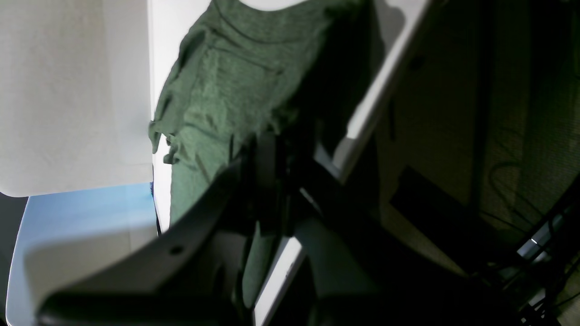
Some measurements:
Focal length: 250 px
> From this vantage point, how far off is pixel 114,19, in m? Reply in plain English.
Pixel 114,19 has a depth from the camera of 0.619 m.
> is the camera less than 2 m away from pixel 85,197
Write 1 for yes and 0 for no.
1
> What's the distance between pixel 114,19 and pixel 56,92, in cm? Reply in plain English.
The real-world distance between pixel 114,19 and pixel 56,92 is approximately 24.7 cm.
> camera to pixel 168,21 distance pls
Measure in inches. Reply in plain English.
Measured from the camera, pixel 168,21 is 17.0 in away.
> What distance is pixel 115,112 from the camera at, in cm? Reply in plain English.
Along the camera's viewing axis, pixel 115,112 is 73.9 cm out.
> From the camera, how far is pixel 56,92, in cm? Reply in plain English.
The depth of pixel 56,92 is 64.4 cm.
